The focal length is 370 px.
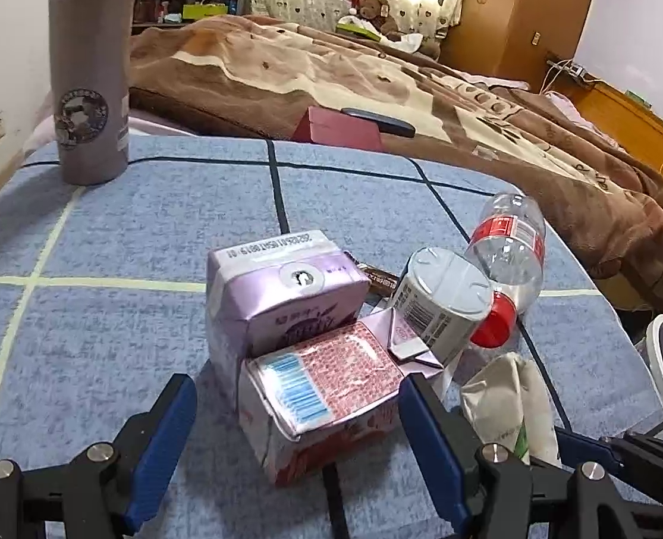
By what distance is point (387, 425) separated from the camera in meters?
0.144

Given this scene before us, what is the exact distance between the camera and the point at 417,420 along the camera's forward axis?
9.6 centimetres

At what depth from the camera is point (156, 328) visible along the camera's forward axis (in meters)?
0.172

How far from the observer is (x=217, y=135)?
1.510 feet

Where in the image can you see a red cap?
(495,321)

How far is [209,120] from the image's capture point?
1.483ft

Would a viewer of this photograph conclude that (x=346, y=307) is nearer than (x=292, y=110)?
Yes

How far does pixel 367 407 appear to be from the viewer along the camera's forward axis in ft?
0.384

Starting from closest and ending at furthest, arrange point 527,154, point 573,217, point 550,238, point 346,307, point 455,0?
point 346,307
point 550,238
point 573,217
point 527,154
point 455,0

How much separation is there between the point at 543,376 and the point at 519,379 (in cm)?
8.1

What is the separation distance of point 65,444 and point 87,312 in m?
0.077

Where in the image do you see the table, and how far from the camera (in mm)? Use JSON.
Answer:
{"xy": [63, 350], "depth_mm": 145}

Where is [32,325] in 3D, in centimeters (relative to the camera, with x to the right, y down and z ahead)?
(-16.0, 2.9, 14.8)

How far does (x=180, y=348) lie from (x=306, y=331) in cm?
7.7

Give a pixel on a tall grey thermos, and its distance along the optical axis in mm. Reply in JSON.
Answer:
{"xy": [93, 65], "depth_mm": 188}

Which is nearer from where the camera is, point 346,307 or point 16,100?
point 346,307

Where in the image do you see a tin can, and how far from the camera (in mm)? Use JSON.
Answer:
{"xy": [444, 303], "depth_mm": 153}

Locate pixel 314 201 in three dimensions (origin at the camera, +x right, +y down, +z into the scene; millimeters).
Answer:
(-13, -54, 293)

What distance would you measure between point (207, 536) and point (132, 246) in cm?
17.7

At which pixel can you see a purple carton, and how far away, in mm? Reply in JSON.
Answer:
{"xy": [283, 291], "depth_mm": 118}

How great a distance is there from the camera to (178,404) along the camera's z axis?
94mm

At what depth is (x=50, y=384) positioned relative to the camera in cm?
13.0

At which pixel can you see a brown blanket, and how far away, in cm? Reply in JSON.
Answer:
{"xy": [361, 71], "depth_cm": 87.3}
